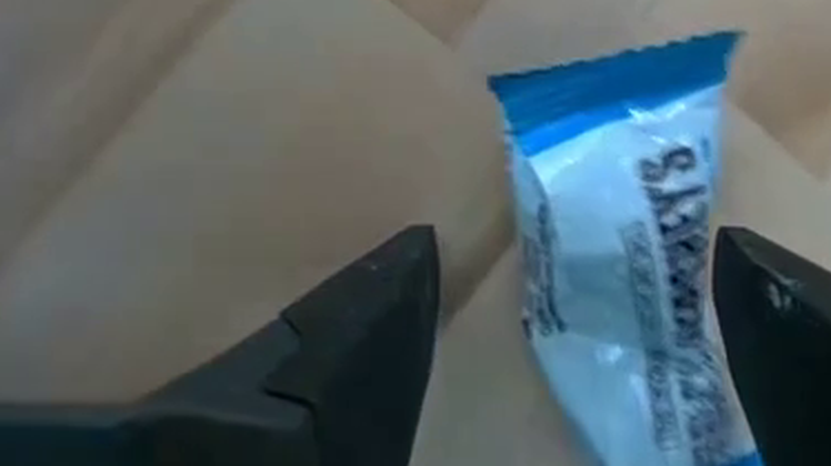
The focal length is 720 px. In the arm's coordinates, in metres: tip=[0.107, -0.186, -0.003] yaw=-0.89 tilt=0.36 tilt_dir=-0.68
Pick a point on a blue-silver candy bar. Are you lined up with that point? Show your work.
Blue-silver candy bar: pixel (625, 287)
Going straight down, the gripper lands at: (584, 264)
Gap right in the picture: about 0.002 m
Gap up in the picture: about 0.000 m
Picture right, in the arm's axes = (cos(yaw), sin(yaw)) = (cos(-0.89), sin(-0.89)) = (0.629, -0.777)
Picture up, in the arm's axes = (-sin(yaw), cos(yaw)) = (0.777, 0.629)
Move = gap right * picture right + gap up * picture up = 0.002 * (0.629, -0.777) + 0.000 * (0.777, 0.629) = (0.001, -0.002) m
Target = tip + move = (0.107, -0.186) + (0.001, -0.002) = (0.108, -0.188) m
Length of the move = sqrt(0.001^2 + (-0.002)^2) = 0.002 m
Lined up (within 0.02 m)? 0.002 < 0.02, so yes
